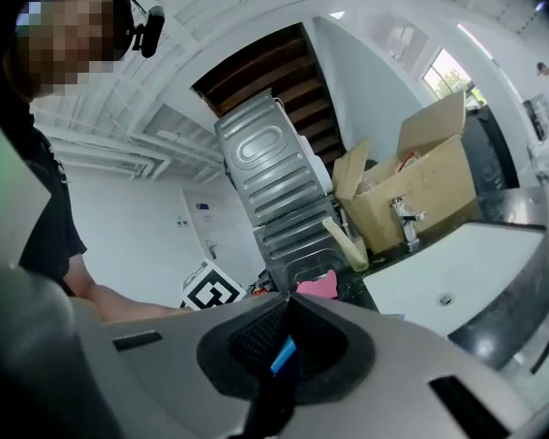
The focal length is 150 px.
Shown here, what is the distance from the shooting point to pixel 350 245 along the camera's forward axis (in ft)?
1.37

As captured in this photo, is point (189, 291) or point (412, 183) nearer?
point (189, 291)

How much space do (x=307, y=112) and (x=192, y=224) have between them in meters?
2.27

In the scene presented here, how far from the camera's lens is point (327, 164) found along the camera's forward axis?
88.97 inches

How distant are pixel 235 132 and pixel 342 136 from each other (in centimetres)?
162.8

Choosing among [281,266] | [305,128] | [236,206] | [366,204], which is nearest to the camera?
[366,204]

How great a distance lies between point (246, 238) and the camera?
3338 mm

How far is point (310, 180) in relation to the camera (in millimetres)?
759

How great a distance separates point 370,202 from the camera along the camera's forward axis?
1.482ft

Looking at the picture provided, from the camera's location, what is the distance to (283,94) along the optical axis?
1.38 meters

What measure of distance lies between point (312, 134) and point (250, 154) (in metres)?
1.37

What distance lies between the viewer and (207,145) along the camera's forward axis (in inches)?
86.51

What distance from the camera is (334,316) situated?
0.204 feet

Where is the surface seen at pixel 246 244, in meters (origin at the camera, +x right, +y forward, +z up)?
(-0.634, 3.247, -0.562)

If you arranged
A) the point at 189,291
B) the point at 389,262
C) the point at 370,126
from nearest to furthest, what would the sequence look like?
the point at 189,291 < the point at 389,262 < the point at 370,126

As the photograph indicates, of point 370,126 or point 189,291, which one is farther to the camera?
point 370,126

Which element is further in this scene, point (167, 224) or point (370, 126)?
point (167, 224)

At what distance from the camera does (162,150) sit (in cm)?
157.5

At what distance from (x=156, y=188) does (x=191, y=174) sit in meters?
0.83

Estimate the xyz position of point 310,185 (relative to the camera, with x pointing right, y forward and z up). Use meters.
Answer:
(0.191, 0.760, 0.184)

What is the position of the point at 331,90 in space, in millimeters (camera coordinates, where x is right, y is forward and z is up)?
(609, 1268, 1476)

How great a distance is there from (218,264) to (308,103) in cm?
265.9

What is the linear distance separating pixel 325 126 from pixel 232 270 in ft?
8.93
